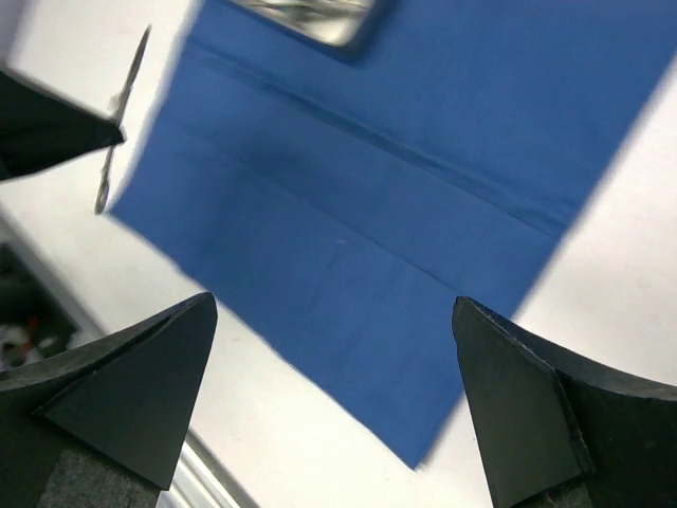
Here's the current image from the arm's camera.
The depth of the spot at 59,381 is 73 mm.
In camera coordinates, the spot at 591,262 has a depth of 267 mm.
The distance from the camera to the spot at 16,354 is 539 mm.
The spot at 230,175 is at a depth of 403 mm.
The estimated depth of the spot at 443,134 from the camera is 313 mm.
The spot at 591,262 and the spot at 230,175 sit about 315 mm from each other.
